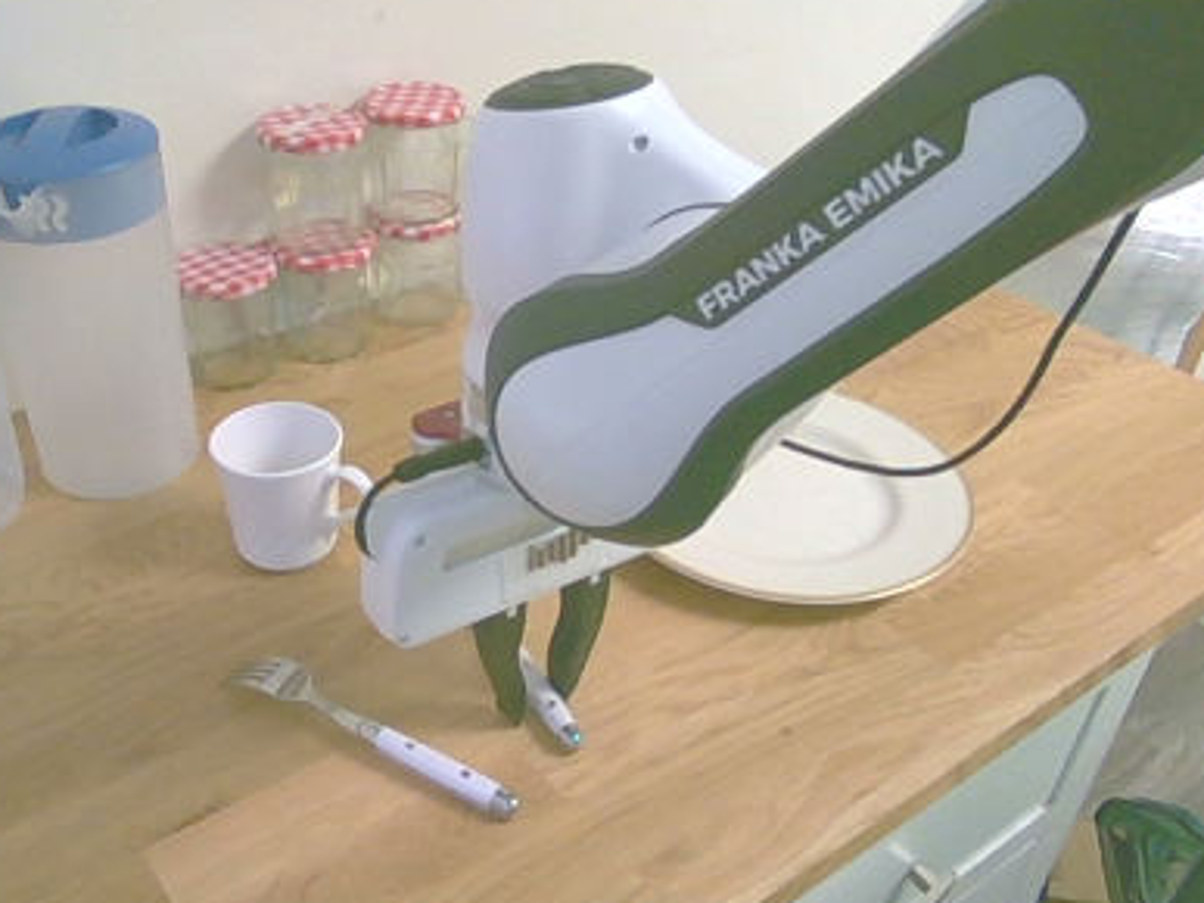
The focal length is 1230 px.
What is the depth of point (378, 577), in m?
0.575
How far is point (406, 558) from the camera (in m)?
0.560
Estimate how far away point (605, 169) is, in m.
0.474
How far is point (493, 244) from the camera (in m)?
0.503
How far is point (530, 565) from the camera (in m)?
0.604
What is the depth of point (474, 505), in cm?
56.5
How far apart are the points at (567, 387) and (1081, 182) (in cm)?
15.8
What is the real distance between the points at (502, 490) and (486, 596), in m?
0.059
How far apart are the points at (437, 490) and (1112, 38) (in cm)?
33.3
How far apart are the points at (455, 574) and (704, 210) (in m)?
0.207
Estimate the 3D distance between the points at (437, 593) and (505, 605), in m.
0.054
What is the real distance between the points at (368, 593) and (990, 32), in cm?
36.5
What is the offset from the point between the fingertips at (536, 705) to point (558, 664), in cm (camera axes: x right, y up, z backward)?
1.2, 2.3, 0.0
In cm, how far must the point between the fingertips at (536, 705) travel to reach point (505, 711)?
2.9
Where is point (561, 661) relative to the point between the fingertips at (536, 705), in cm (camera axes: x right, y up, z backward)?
1.4, 2.5, 0.5
